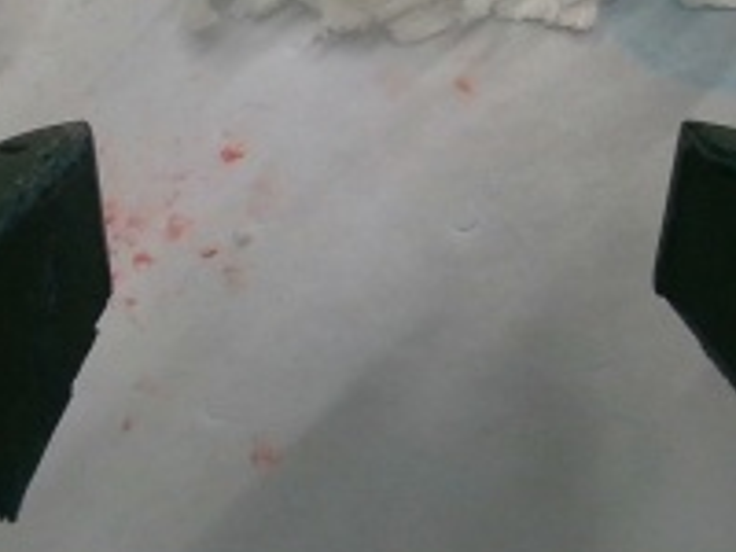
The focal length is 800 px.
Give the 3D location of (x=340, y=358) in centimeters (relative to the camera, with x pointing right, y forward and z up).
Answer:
(-0.5, 12.9, -1.3)

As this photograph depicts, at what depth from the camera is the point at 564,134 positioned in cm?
13.8

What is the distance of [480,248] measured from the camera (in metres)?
0.13

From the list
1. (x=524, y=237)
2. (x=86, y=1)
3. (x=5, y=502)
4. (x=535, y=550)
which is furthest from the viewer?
(x=86, y=1)

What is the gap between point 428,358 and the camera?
12.6 cm

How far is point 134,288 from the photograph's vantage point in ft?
0.47

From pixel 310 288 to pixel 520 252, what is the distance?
3.5 centimetres

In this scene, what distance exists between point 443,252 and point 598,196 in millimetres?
27

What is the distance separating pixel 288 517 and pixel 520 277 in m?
0.05

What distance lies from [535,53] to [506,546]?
86mm

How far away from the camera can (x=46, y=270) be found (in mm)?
89

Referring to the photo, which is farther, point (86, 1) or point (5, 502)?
point (86, 1)

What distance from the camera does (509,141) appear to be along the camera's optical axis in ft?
0.46

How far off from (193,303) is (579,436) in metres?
0.07

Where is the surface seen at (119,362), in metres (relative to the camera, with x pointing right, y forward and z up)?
(-0.043, 0.137, -0.015)

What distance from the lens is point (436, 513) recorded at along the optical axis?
11.6 cm

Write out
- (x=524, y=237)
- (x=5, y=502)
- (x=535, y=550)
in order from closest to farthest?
(x=5, y=502) < (x=535, y=550) < (x=524, y=237)

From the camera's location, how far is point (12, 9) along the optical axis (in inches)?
7.26

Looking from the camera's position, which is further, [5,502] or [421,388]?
[421,388]

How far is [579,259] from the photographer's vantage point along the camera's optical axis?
0.13 meters

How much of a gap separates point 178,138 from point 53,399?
76 millimetres

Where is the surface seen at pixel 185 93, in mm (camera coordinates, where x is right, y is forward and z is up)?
(-37, 161, 37)

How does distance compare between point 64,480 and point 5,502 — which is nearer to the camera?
point 5,502
